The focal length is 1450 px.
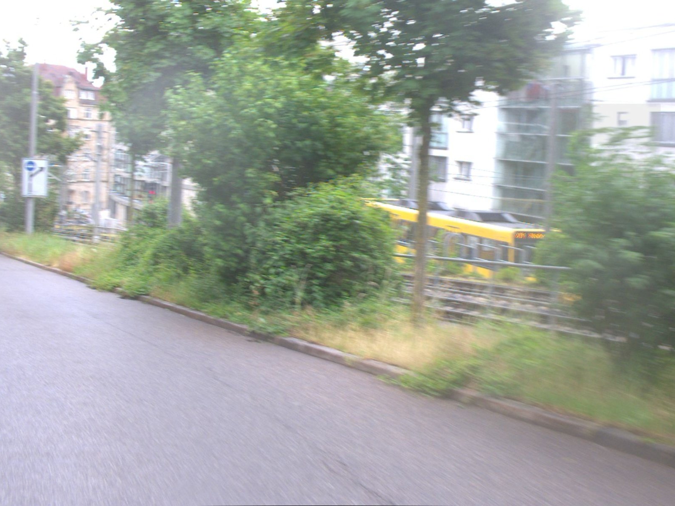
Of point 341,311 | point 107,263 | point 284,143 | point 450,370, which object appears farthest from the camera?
point 107,263

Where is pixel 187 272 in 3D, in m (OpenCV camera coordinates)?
(-2.69, 0.35, 25.79)

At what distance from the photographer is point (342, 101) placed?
71.7 ft

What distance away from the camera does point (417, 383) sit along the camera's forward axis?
12906mm

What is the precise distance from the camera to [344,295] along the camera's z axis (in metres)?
17.9

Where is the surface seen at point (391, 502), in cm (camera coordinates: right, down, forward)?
(29, 135, 789)

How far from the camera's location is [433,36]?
596 inches

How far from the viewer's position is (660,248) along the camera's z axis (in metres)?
10.4

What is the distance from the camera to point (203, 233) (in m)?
25.7

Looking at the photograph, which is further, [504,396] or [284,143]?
[284,143]

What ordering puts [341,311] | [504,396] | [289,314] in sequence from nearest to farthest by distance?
[504,396] → [341,311] → [289,314]

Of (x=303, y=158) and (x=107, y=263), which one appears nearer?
(x=303, y=158)

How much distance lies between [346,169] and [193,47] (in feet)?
14.2

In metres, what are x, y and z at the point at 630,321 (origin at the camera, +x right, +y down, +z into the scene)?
(2.27, 0.53, 11.26)

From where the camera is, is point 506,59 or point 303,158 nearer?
point 506,59

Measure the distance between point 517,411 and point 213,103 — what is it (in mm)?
12240

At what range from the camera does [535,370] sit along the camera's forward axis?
1138 cm

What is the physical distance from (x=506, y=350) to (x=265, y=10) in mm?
16316

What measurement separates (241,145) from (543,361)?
10.2 m

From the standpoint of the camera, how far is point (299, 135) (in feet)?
68.9

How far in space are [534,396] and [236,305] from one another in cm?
1105

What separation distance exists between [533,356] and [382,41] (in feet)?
16.1

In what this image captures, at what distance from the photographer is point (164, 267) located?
27.7 meters
